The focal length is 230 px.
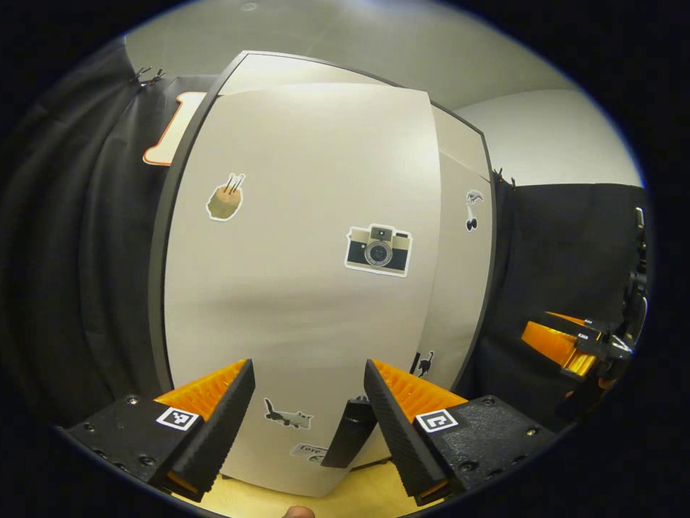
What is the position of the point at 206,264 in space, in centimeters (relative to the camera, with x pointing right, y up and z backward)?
(-12.6, -0.5, -18.4)

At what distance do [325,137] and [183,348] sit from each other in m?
0.287

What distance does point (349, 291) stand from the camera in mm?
201

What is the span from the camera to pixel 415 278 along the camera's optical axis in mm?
207

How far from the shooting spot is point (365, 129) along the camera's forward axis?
204 millimetres

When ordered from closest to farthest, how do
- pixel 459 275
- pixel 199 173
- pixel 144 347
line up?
1. pixel 199 173
2. pixel 459 275
3. pixel 144 347

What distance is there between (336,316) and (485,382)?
787 mm

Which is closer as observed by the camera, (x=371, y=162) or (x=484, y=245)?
(x=371, y=162)

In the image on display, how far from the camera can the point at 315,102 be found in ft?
0.650

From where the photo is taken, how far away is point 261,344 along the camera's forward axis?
0.191 meters

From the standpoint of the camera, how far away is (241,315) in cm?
18.8

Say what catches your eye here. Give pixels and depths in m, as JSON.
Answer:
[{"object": "cat sticker", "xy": [287, 415], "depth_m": 0.196}]

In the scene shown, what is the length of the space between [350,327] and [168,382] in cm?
23.2

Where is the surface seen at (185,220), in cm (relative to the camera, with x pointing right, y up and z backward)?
(-15.1, 4.3, -18.0)

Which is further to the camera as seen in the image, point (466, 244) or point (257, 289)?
point (466, 244)

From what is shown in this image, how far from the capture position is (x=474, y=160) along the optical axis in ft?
1.233

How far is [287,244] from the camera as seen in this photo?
19.5 cm

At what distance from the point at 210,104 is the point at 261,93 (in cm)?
6.4
